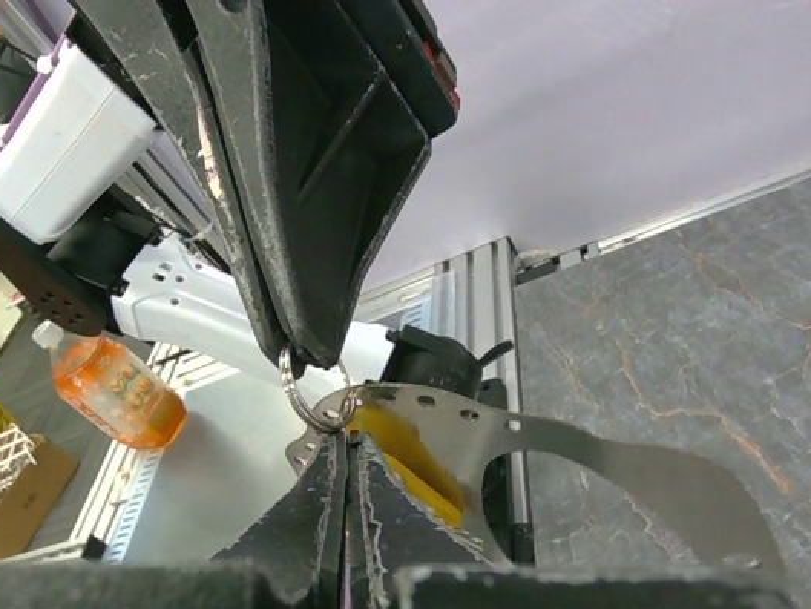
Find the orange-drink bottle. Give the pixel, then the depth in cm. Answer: <115, 391>, 76.8cm
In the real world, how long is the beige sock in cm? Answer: Not found.
